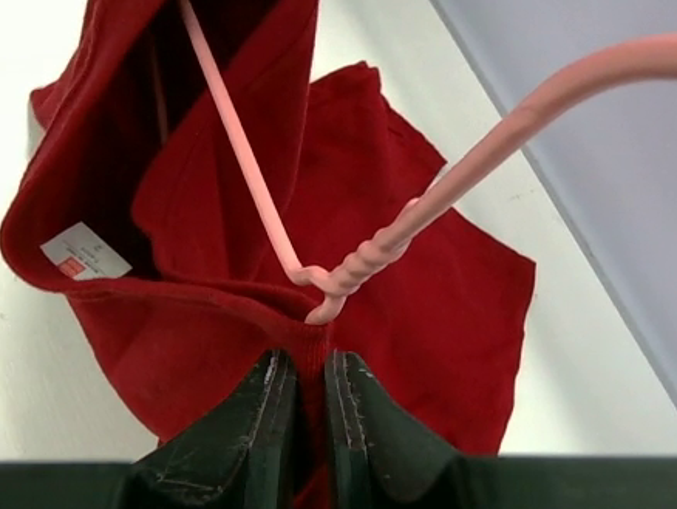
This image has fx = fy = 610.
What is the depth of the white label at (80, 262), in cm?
20.7
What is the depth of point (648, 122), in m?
0.547
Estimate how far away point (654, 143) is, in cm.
54.9
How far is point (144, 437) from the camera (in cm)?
37.1
